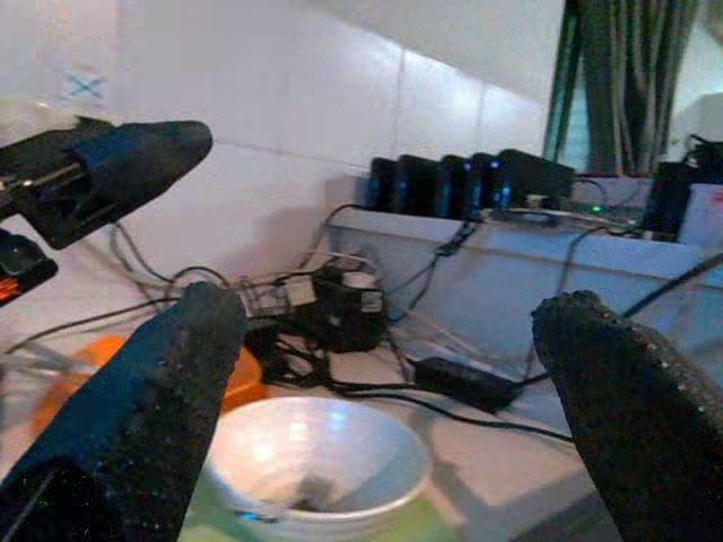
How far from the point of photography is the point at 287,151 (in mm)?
869

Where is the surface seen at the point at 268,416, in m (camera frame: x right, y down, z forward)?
(-0.079, 0.127, 0.388)

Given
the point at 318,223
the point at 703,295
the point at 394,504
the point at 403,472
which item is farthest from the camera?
the point at 318,223

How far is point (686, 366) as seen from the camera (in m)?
0.069

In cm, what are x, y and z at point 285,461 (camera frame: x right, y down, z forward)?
(-6.3, 16.2, 37.9)

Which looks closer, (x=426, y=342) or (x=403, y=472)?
(x=403, y=472)

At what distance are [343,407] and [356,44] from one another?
2.541ft

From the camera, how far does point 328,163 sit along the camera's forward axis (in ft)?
3.016

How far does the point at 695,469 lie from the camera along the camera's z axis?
6.1 cm

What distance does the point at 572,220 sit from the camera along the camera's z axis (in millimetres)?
502

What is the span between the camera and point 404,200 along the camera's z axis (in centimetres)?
82.4

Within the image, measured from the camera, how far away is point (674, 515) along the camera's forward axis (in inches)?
2.54

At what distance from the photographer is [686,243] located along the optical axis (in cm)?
48.8

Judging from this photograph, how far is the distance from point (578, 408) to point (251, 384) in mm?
409

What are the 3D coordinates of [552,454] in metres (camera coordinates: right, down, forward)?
(0.207, 0.202, 0.489)

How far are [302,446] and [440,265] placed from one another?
1.293ft

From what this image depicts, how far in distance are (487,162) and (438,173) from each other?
0.094m

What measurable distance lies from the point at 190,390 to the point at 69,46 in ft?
2.574

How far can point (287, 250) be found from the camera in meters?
0.893

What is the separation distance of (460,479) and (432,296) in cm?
32.8

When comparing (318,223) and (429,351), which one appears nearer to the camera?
(429,351)

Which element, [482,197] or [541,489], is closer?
[541,489]

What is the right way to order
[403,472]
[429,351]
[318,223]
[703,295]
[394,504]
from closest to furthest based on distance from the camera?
[394,504] < [403,472] < [703,295] < [429,351] < [318,223]
